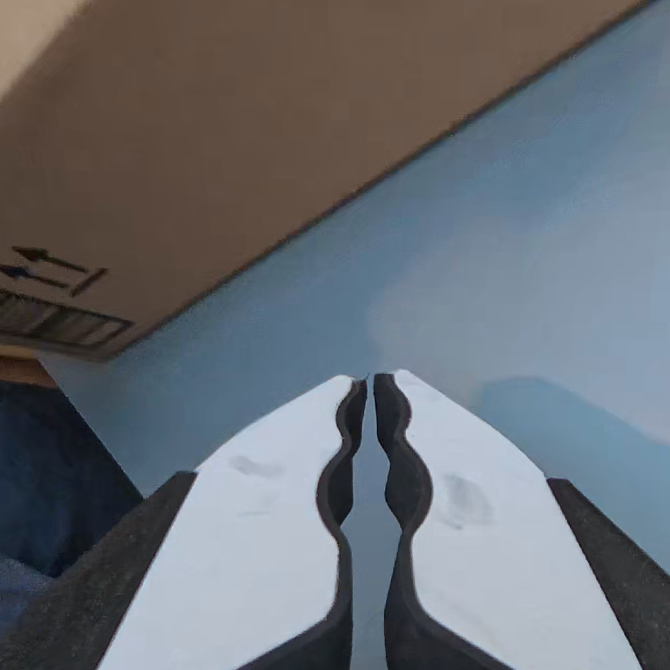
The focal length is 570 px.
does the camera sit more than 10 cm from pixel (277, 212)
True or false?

True

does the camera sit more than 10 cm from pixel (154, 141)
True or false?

True

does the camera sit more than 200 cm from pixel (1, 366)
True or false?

False

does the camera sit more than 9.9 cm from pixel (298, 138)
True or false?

True

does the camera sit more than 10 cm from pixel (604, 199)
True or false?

True

